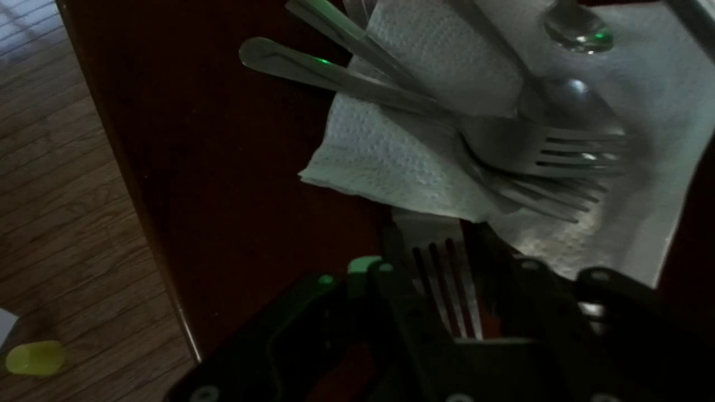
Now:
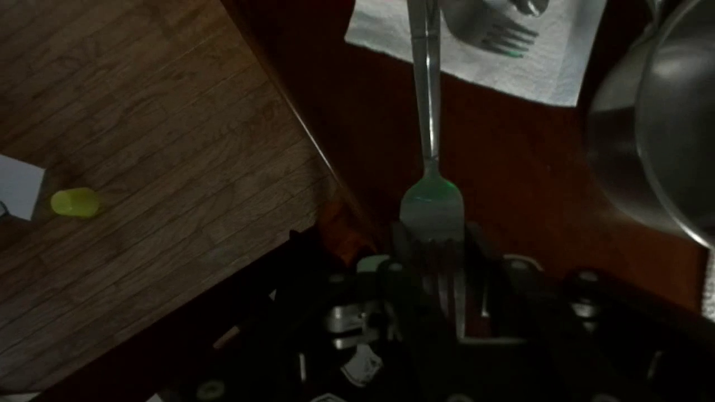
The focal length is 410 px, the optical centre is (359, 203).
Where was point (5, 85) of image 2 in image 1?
[9, 227]
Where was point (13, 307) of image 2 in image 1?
out of view
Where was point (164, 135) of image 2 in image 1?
[152, 285]
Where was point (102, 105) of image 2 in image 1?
[97, 251]
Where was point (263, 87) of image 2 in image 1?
hidden
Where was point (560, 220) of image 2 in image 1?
out of view
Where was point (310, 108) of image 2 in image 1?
[205, 316]
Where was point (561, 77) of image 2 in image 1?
hidden
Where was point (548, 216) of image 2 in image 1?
out of view
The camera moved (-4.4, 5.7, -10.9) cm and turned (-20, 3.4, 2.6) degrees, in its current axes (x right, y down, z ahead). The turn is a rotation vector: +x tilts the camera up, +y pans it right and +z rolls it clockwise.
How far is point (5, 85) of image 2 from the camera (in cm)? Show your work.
Match in image 1: (9, 227)
Lens distortion: small
Without the rotation = (9, 227) rotated by (20, -3.4, -2.6) degrees = (-51, 96)
Disparity in x = -51 - 5 = -56 px
Pixels from centre = -51 - 359 = -410 px
Depth = (focal length × move right - pixels from centre × move ahead) / disparity = (410 × (-4.4) - (-410) × (-10.9)) / (-56) = (-1804 - 4469) / (-56) = -6273 / (-56) = 112.0 cm
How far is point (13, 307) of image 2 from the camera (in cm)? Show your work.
Match in image 1: out of view, so can't triangulate
Estimated depth ≈ 112.8 cm
